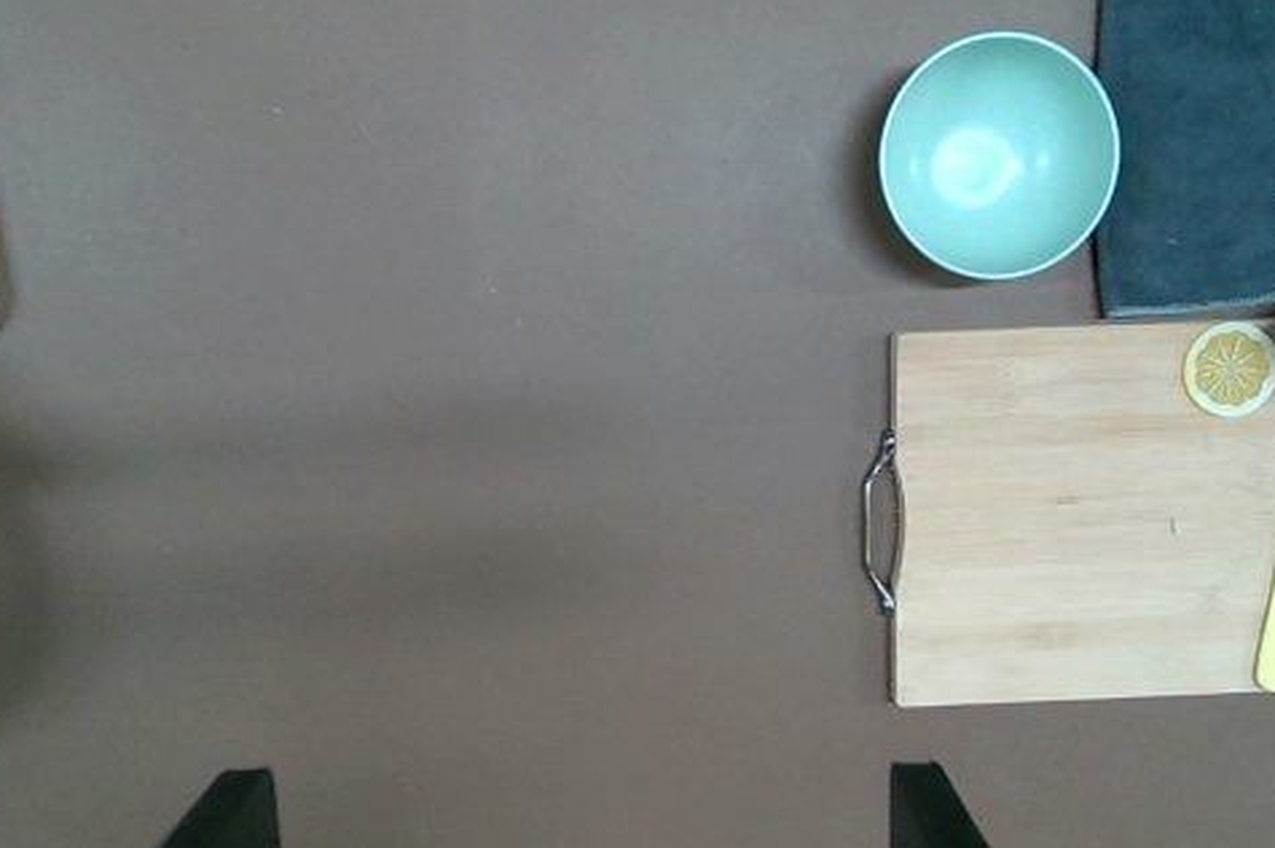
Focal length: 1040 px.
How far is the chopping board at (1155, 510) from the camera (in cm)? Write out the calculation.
True span ≈ 23.5 cm
Endpoints: (1152, 322), (1159, 692)
Apparent span = √((1159 − 1152)² + (692 − 322)²) = 370 px
Distance = focal length × true span ÷ apparent span = 1040 × 23.5 ÷ 370 = 66.1 cm
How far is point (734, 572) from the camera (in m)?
0.649
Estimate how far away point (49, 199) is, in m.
0.611
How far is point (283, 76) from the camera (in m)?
0.603
